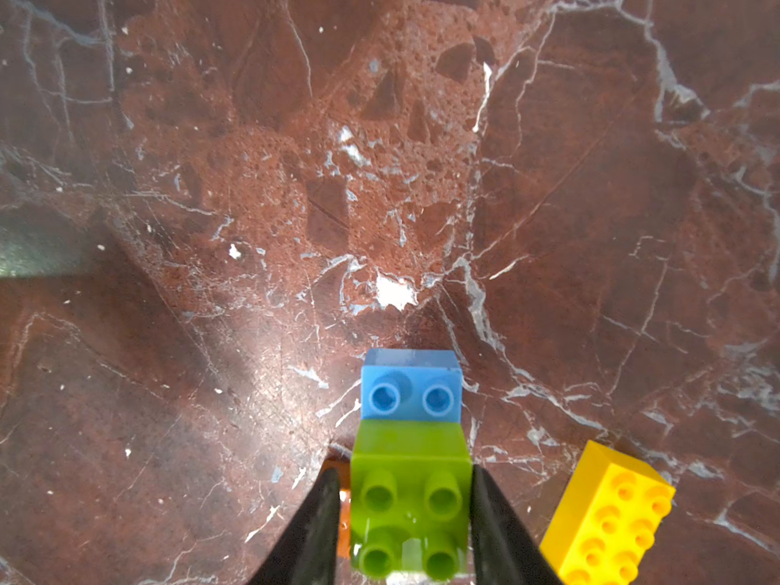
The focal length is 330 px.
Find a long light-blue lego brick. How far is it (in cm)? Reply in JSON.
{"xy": [411, 382], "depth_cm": 10.2}
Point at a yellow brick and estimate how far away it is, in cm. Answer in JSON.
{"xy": [614, 506], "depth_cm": 14.8}
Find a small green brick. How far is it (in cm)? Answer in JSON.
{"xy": [411, 463], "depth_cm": 8.5}
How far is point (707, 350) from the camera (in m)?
0.158
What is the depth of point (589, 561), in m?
0.150
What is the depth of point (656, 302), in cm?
15.6
